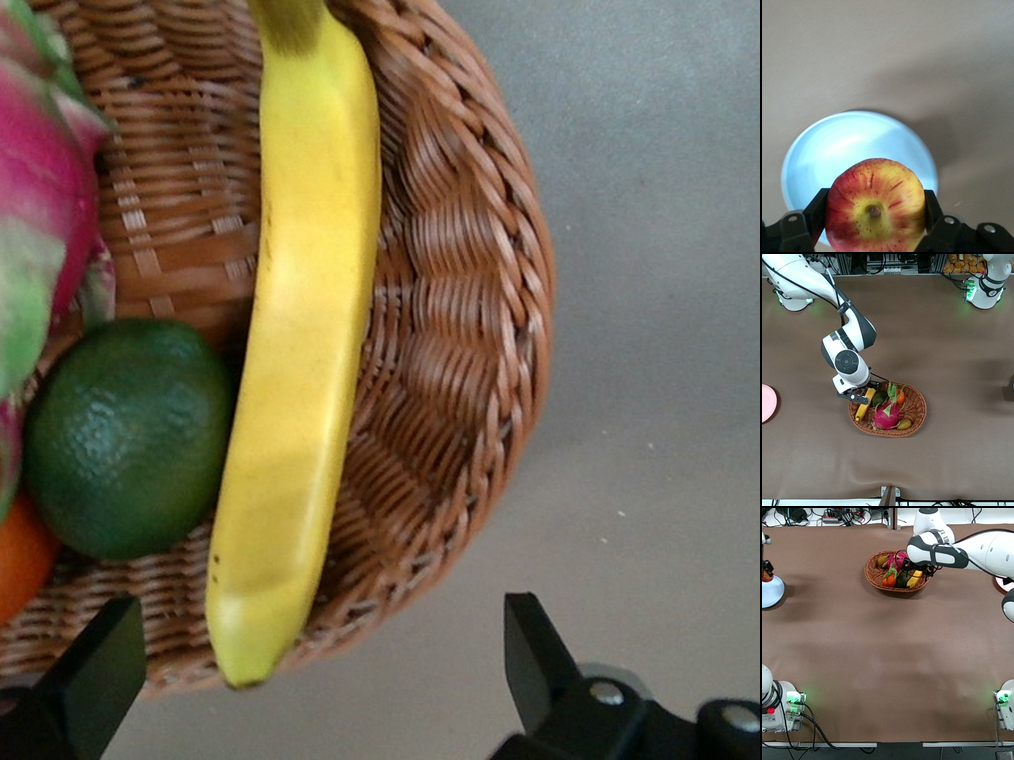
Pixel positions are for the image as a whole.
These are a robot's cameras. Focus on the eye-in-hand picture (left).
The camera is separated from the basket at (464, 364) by 7.6 inches.
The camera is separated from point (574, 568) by 10.6 inches.
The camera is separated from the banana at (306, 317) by 7.2 inches.
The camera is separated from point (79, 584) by 8.7 inches.
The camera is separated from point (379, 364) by 9.1 inches.
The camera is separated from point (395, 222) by 8.6 inches.
